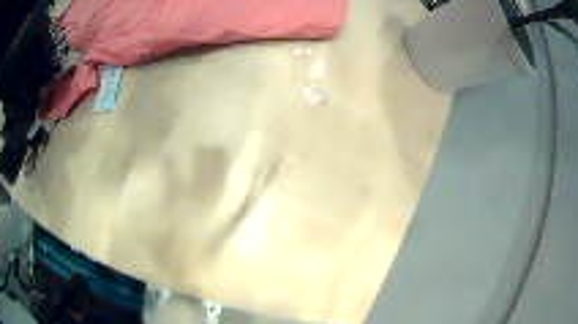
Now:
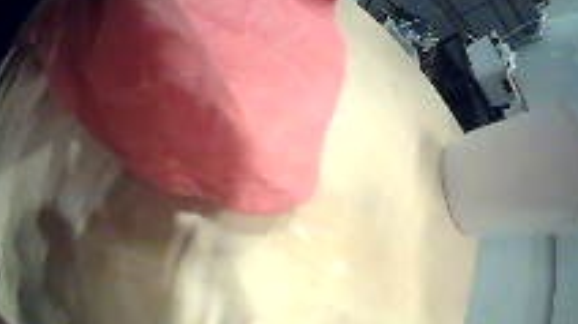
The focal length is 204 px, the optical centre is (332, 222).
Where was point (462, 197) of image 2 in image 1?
[417, 51]
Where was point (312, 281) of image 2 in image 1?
[304, 69]
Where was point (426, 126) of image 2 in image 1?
[395, 12]
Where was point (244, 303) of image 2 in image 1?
[270, 72]
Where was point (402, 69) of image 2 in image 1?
out of view
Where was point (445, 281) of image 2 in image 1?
[408, 107]
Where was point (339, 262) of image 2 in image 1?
[319, 64]
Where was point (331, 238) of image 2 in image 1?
[314, 53]
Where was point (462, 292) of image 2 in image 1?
[430, 127]
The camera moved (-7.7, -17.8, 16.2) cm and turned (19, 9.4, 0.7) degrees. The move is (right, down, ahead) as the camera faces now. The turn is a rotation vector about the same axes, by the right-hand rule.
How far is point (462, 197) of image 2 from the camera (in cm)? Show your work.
Same point in image 1: (417, 51)
Lens distortion: too large to triangulate
Depth by eye ≈ 24.9 cm
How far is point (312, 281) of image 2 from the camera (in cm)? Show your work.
Same point in image 1: (304, 69)
Lens distortion: too large to triangulate
Depth by eye ≈ 14.8 cm
